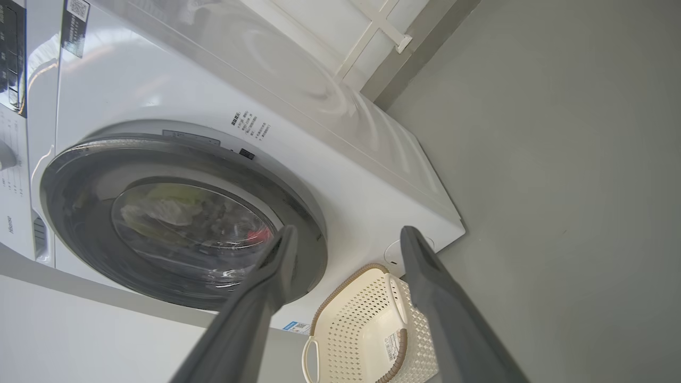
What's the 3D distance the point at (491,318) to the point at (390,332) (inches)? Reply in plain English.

About 9.2 inches.

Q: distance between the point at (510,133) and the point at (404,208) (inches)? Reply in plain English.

My estimate is 12.2 inches.

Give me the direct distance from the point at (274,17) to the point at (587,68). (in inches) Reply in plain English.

That's roughly 37.3 inches.

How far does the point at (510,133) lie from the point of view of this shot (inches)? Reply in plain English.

The camera is 21.6 inches from the point at (510,133).

